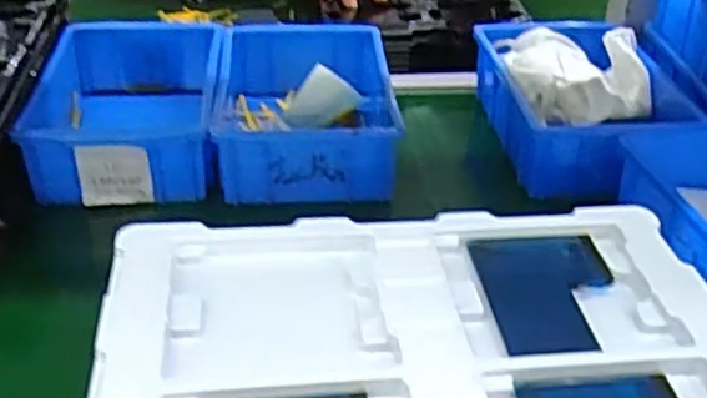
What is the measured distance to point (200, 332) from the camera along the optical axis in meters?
0.377

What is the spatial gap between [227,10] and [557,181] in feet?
1.587

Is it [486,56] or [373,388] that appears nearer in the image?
[373,388]

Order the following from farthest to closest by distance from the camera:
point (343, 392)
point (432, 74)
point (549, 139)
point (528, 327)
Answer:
point (432, 74)
point (549, 139)
point (528, 327)
point (343, 392)

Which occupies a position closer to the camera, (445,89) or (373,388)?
(373,388)

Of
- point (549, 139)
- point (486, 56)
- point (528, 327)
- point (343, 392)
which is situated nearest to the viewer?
point (343, 392)

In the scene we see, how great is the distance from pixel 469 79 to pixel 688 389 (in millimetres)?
468

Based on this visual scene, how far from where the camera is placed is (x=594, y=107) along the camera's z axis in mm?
612

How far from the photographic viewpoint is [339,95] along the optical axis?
2.203 ft

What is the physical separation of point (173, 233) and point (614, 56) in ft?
1.444

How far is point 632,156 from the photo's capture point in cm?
55.1

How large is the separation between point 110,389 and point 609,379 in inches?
8.25

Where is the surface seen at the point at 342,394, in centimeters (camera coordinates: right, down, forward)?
(-0.5, 8.2, 34.7)

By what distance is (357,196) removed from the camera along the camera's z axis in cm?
60.7

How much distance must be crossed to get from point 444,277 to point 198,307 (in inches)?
4.69

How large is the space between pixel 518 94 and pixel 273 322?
326mm

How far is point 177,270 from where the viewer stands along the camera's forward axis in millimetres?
404

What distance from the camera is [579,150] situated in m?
0.596

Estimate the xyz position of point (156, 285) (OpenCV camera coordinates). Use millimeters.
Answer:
(-94, 41, 393)

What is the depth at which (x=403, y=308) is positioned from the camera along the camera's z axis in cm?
38.0

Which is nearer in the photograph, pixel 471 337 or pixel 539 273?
pixel 471 337

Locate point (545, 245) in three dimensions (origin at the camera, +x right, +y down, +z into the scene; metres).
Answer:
(0.101, 0.024, 0.434)

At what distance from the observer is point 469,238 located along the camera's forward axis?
17.11 inches
